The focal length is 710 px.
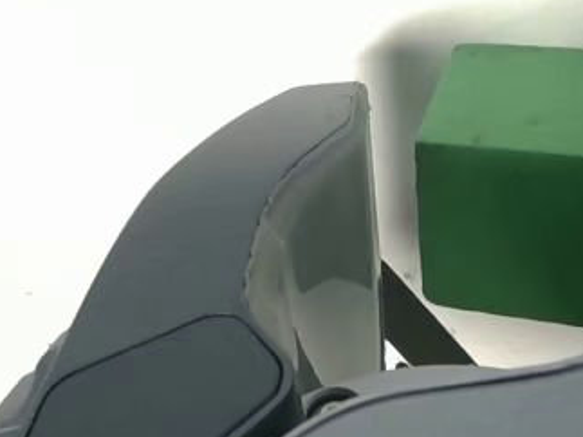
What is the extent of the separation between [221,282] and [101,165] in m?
0.14

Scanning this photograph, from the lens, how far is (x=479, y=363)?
0.682 ft

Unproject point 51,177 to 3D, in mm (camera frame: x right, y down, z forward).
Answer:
(-75, -13, 228)

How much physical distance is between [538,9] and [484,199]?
0.04 metres

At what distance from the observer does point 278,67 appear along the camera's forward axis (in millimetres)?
169

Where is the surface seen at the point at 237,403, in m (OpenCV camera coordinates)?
(-0.005, 0.017, 0.069)

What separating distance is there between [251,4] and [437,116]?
5.9 cm

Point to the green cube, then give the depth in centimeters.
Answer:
(536, 228), 12.1 centimeters

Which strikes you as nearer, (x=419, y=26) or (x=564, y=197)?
(x=564, y=197)

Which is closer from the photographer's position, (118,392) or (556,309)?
(118,392)

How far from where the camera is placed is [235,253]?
84 mm

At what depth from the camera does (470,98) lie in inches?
5.06

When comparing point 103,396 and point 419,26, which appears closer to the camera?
point 103,396

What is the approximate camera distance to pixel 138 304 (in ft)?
0.26

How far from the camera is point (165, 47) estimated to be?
0.587ft

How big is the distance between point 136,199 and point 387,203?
0.264ft

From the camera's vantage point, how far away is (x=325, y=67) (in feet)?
0.54

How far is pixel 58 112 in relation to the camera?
0.21 metres
